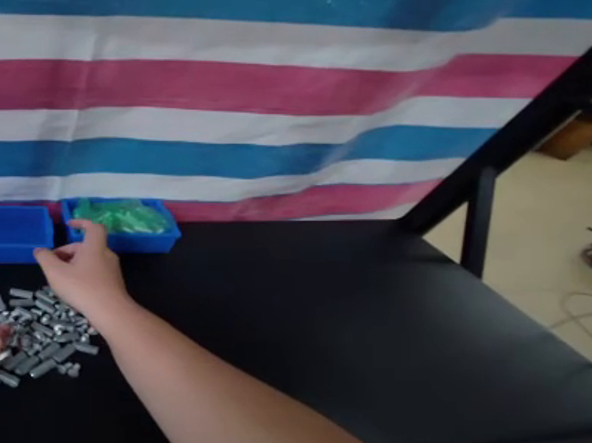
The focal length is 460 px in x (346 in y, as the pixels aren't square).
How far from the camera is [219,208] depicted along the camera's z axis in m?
0.754

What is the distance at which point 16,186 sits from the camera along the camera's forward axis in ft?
1.718

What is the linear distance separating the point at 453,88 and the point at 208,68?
37.4 cm

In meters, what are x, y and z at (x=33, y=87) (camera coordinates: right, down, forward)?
(-0.232, -0.179, 0.413)

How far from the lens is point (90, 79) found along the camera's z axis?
445 millimetres

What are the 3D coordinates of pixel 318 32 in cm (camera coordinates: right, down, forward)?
(2.7, -26.0, 55.4)

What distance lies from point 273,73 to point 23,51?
28.3 centimetres

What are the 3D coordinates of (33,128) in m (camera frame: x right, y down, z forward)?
(-0.256, -0.134, 0.456)

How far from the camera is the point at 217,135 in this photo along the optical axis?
0.599 m

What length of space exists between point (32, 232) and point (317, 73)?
15.95 inches

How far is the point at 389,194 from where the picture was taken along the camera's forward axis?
0.937 meters

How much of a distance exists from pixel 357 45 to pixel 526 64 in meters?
0.311

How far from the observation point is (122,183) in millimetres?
611

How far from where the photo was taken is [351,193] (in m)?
0.896

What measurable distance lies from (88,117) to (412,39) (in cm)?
35.8

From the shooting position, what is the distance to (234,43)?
513 millimetres

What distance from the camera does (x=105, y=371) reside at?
465mm
